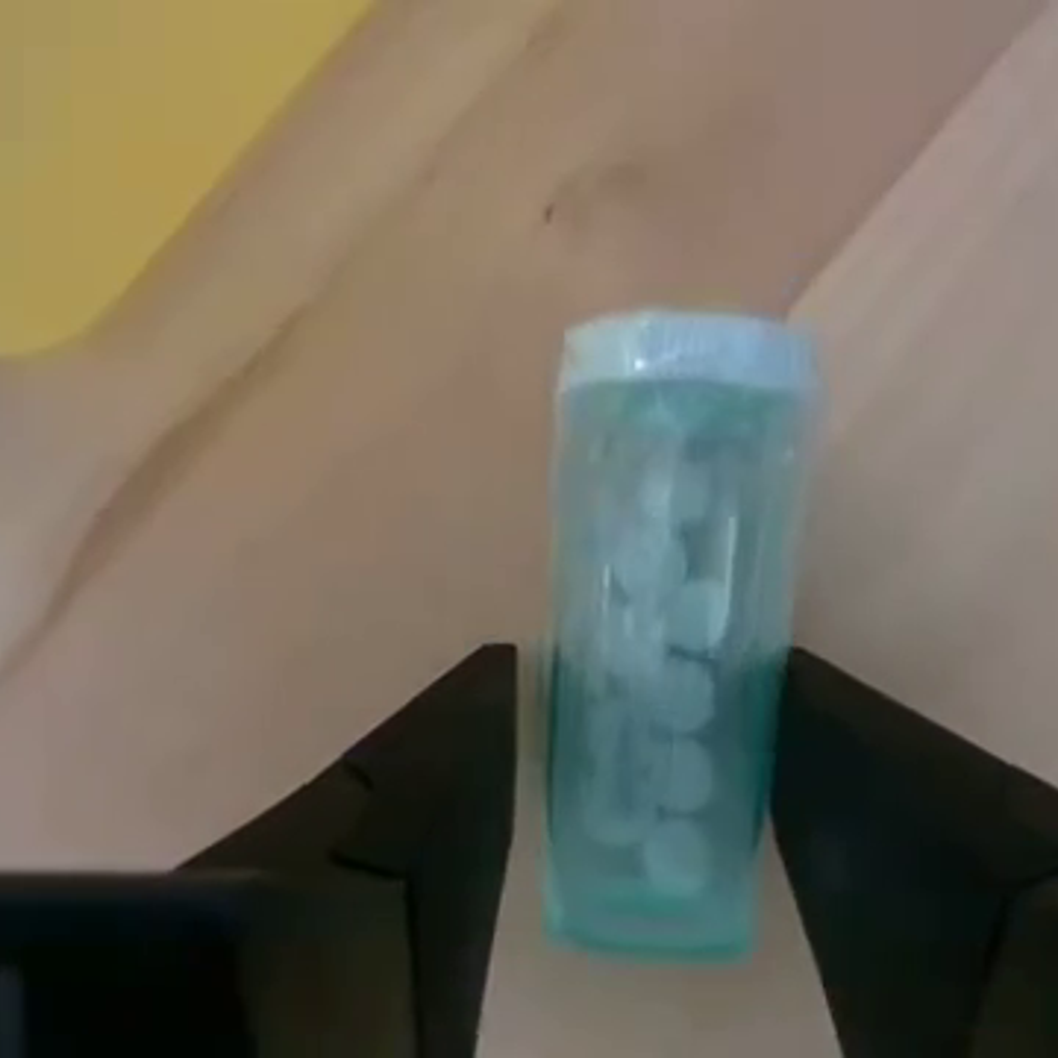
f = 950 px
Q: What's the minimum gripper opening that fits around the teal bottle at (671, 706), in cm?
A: approx. 2.5 centimetres
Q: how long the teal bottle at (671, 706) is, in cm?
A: approx. 6.8 centimetres
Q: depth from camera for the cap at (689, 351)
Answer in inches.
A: approx. 3.9 inches
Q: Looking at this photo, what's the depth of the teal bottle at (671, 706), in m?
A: approx. 0.100 metres
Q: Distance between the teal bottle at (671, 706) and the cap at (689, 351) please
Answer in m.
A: approx. 0.037 metres
